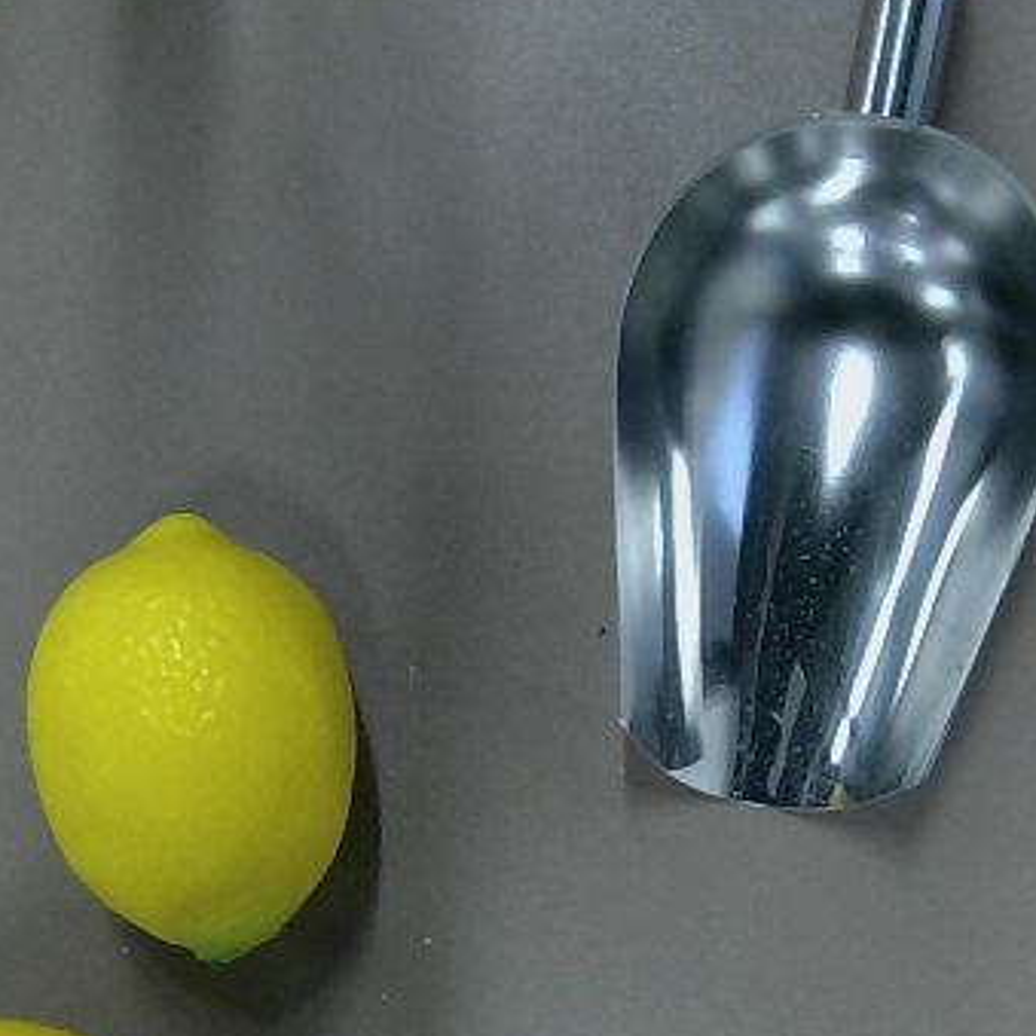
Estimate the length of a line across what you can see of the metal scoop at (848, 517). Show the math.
Physical span ≈ 14.7 cm
Endpoints: (848, 111), (848, 805)
Span in pixels = 805 − 111 = 694 px
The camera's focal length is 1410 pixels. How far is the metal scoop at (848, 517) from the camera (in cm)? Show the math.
Distance = focal length × physical span ÷ span in pixels = 1410 × 14.7 ÷ 694 = 29.9 cm
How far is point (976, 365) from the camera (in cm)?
29.9
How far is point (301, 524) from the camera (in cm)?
33.7
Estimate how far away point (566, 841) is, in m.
0.333
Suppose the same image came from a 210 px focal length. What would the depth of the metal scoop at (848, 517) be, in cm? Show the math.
Distance = focal length × physical span ÷ span in pixels = 210 × 14.7 ÷ 694 = 4.4 cm
